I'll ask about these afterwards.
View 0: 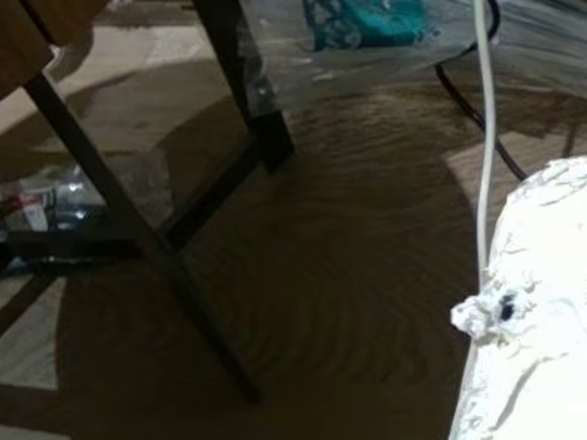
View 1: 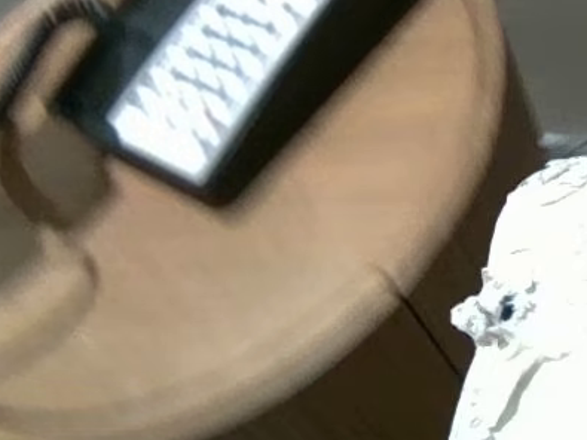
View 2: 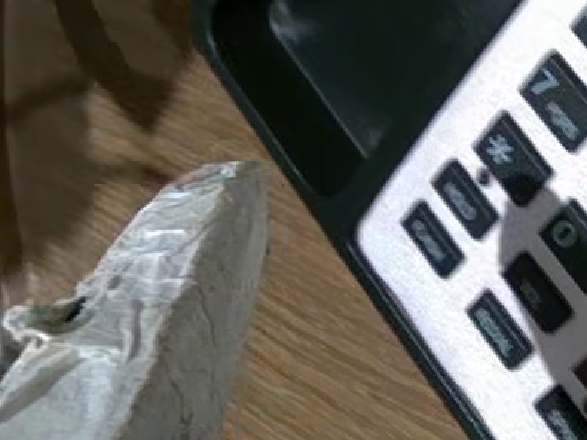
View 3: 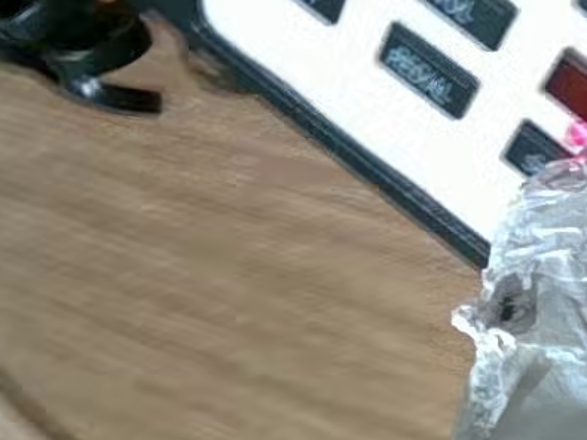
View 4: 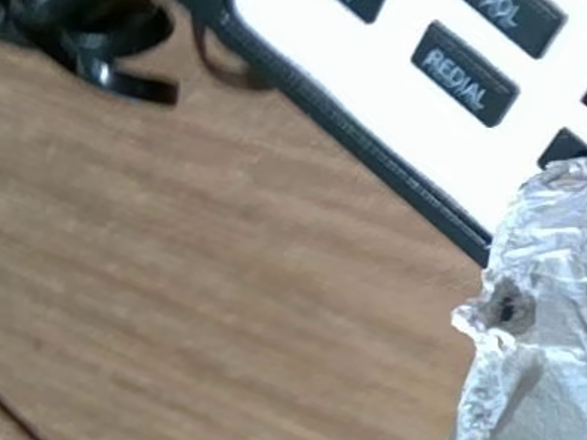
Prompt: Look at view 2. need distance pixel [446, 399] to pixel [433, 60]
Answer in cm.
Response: The distance is about 6.7cm.

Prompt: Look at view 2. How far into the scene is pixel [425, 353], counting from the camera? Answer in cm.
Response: Depth: 19.1cm.

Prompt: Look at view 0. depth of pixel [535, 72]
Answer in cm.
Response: 82.3cm or so.

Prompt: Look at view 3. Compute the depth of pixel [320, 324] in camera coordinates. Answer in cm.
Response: 20.8cm or so.

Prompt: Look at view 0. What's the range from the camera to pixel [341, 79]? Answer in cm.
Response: 82.2cm.

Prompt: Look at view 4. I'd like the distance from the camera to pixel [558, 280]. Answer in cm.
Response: Approximately 10.1cm.

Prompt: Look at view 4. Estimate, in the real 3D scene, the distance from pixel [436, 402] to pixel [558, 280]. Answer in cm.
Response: It comes to 9.6cm.

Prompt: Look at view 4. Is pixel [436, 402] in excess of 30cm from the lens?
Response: Nope

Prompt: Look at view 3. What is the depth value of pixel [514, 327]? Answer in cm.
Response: Maybe 9.7cm.

